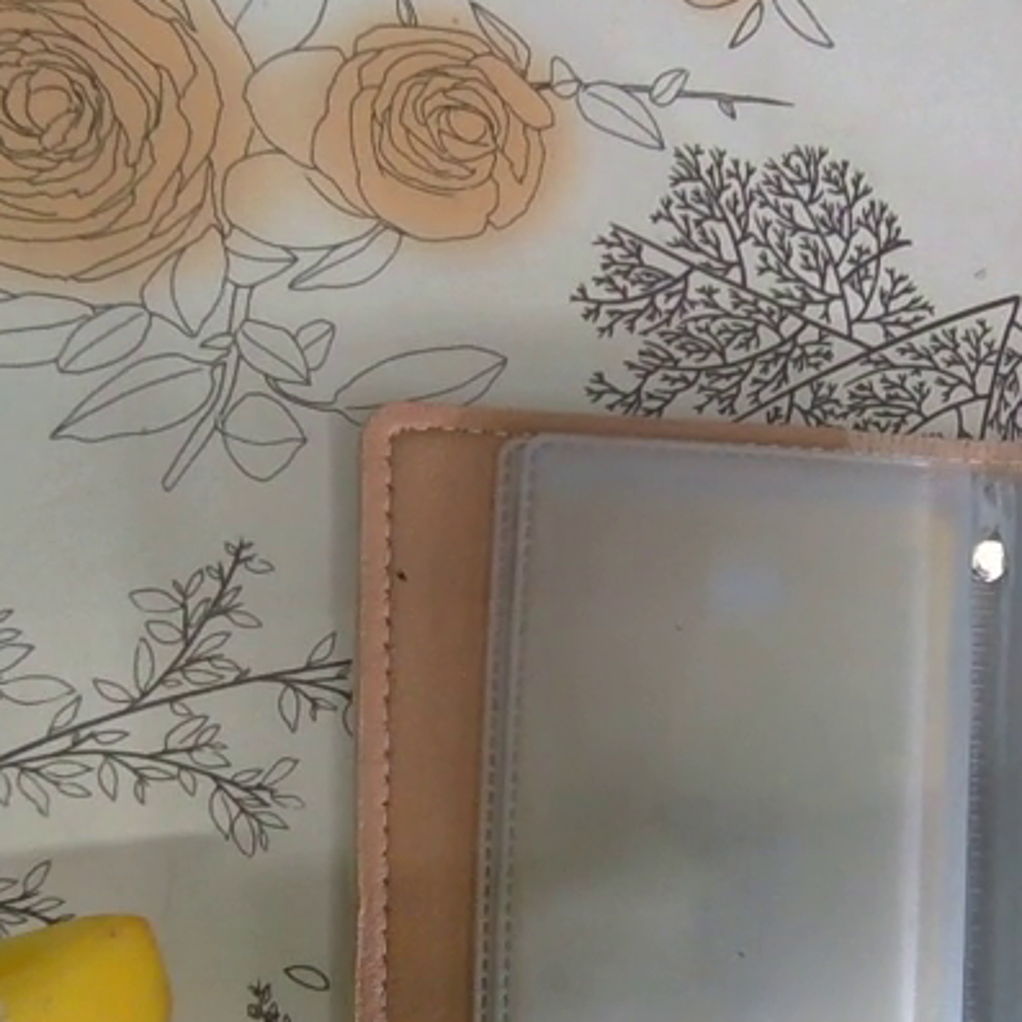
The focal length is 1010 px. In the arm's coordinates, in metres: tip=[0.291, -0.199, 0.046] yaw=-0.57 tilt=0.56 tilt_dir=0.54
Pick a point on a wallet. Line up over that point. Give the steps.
Wallet: pixel (807, 765)
Spot straight below the gripper: (602, 889)
Offset right in the image ≈ 0.025 m
Offset up in the image ≈ 0.014 m
Image right, in the arm's axes = (cos(yaw), sin(yaw)) = (cos(-0.57), sin(-0.57)) = (0.842, -0.540)
Image up, in the arm's axes = (-sin(yaw), cos(yaw)) = (0.540, 0.842)
Move = offset right × image right + offset up × image up = 0.025 × (0.842, -0.540) + 0.014 × (0.540, 0.842) = (0.029, -0.002) m
New position = tip + move = (0.291, -0.199) + (0.029, -0.002) = (0.320, -0.201) m
Length of the move = √(0.029² + (-0.002)²) = 0.029 m
Lined up before the move (within 0.02 m)? 0.029 ≥ 0.02, so no
